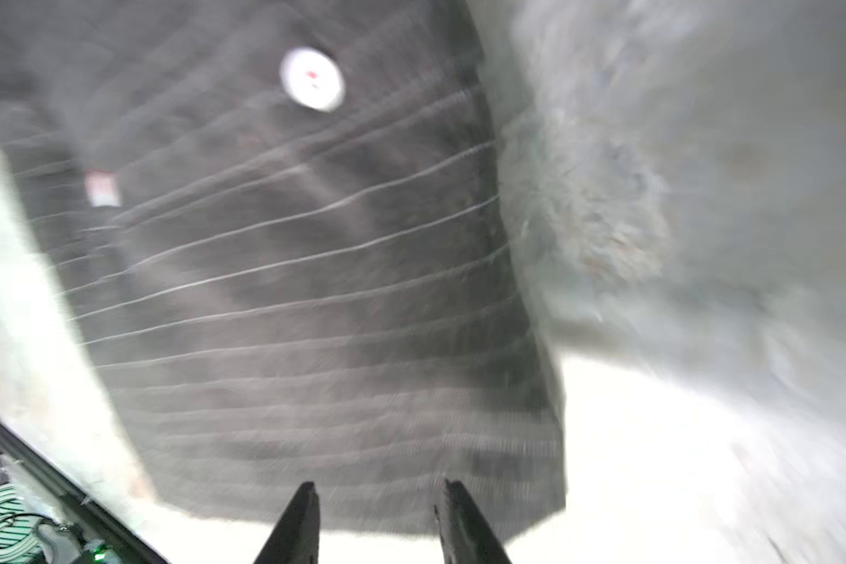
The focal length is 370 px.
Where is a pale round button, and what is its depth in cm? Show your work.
Position in the image: (311, 74)
Endpoints: (281, 63), (344, 95)
Size in the image = sqrt((344 - 281)^2 + (95 - 63)^2) = 71 px
Real size ≈ 1.7 cm
Distance = focal length * real size / size in the image = 370 * 1.7 / 71 = 8.9 cm
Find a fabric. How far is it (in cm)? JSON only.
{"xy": [292, 297], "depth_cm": 12.3}
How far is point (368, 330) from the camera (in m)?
0.121
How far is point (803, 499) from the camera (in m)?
0.094
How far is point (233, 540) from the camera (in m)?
0.260
